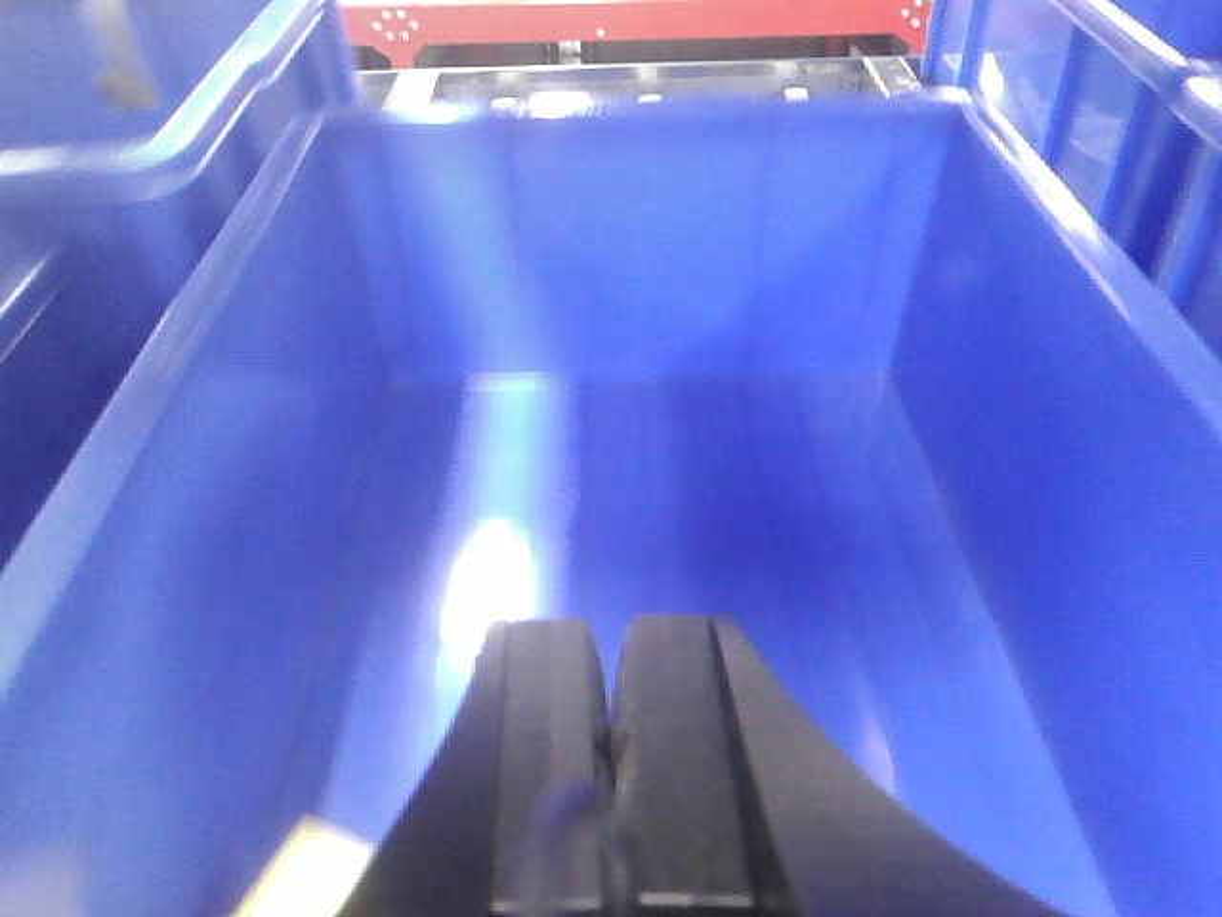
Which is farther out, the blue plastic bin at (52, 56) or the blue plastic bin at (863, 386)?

the blue plastic bin at (52, 56)

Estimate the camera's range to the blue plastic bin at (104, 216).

~15.9 inches

